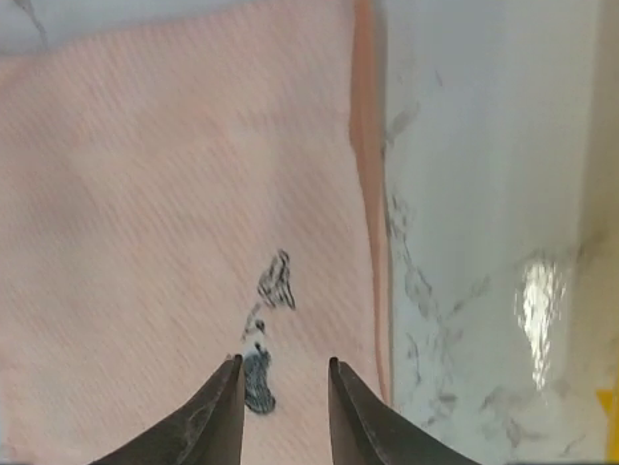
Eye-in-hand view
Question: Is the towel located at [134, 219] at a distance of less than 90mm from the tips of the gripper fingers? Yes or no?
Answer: No

